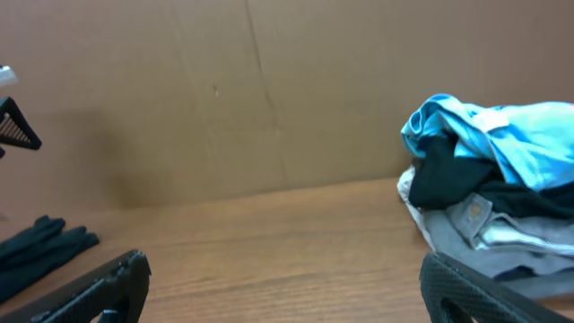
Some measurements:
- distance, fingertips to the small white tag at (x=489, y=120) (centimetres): 37.5
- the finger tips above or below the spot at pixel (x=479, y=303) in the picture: above
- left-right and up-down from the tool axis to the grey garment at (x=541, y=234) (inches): right 11.2, then down 5.4
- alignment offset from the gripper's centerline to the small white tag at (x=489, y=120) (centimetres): right 25.2, then down 3.3
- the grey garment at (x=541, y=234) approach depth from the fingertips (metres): 0.189
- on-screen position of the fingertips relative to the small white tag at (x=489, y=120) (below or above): below
